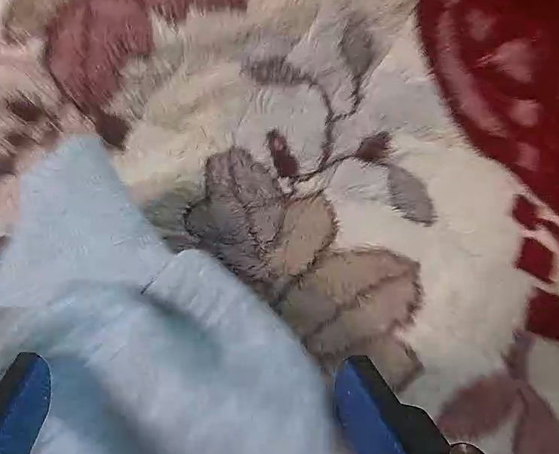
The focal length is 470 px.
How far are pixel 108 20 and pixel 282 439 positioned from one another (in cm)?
19.5

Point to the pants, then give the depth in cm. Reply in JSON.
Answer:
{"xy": [153, 394], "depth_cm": 11.8}

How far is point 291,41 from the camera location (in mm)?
220

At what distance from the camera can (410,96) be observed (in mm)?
231

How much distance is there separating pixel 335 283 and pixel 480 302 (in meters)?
0.067

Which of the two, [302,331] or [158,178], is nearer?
[302,331]

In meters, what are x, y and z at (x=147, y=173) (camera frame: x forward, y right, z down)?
(0.216, -0.063, -0.026)

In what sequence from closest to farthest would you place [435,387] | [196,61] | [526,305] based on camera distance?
[435,387]
[526,305]
[196,61]

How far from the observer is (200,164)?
0.716 ft

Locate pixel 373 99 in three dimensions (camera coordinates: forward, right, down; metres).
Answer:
(0.231, 0.050, -0.065)

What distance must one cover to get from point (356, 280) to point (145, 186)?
0.107 metres

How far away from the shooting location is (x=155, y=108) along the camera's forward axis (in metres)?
0.217

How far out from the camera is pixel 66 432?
0.109m

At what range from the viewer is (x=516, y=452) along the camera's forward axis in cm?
15.3

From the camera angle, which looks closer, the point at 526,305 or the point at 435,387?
the point at 435,387

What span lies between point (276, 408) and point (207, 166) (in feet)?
0.423

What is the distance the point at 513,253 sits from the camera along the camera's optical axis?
0.667 feet

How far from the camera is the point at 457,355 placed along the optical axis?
17.6 cm
